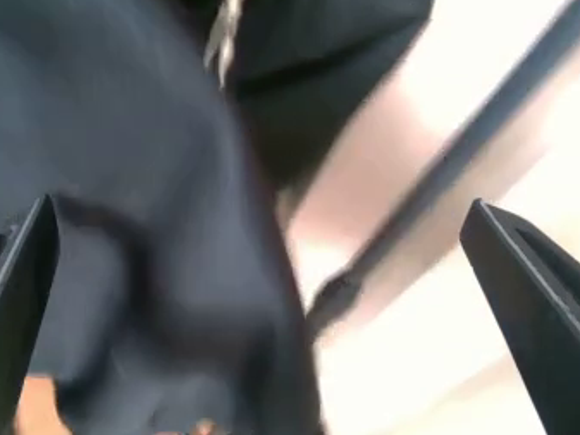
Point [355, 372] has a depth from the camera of 86.8 centimetres.
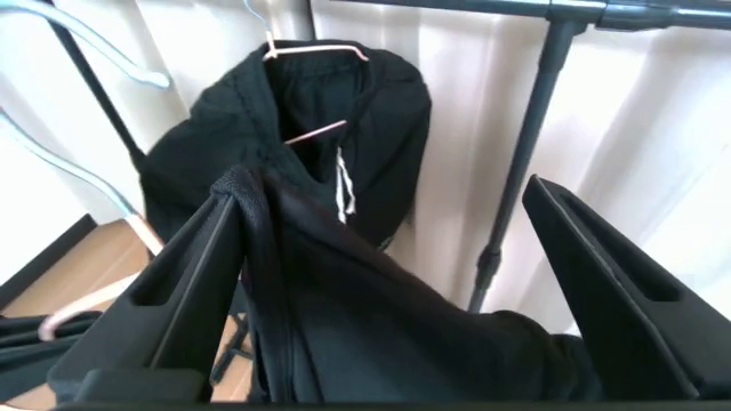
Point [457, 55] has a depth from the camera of 57.7 centimetres.
